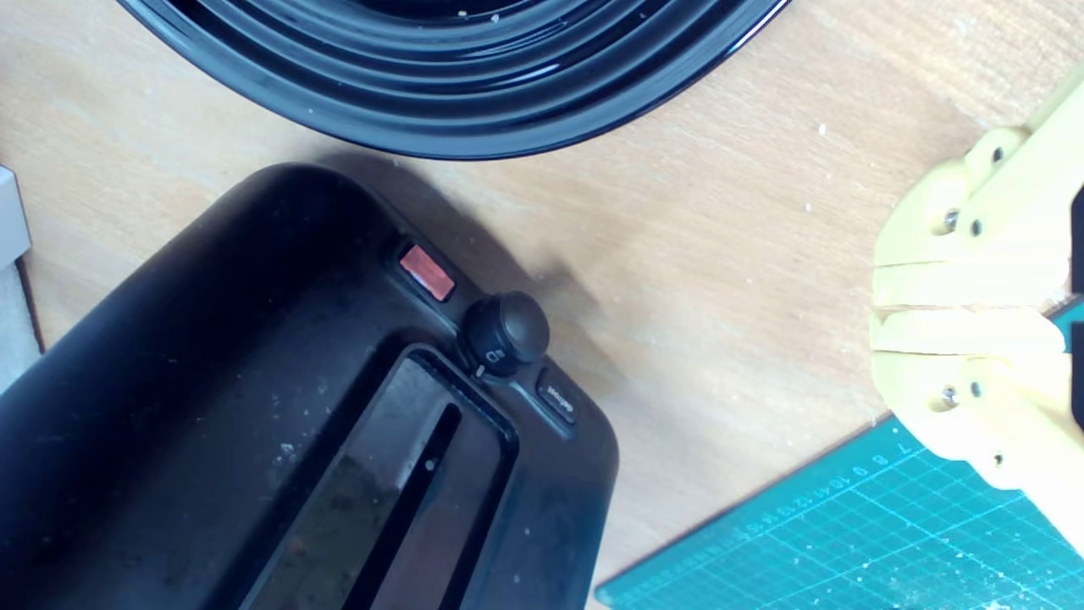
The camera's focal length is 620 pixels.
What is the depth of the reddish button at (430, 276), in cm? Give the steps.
Actual size ≈ 2.6 cm
Edge pixels: (407, 253), (448, 294)
Size in pixels = sqrt((448 - 407)^2 + (294 - 253)^2) = 58 px
Distance = focal length * actual size / size in pixels = 620 * 2.6 / 58 = 27.8 cm
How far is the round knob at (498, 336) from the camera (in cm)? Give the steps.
Actual size ≈ 3.9 cm
Edge pixels: (467, 350), (545, 316)
Size in pixels = sqrt((545 - 467)^2 + (350 - 316)^2) = 85 px
Distance = focal length * actual size / size in pixels = 620 * 3.9 / 85 = 28.4 cm
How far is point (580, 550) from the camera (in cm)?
29.9
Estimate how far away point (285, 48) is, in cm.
27.0
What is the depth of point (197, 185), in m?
0.394
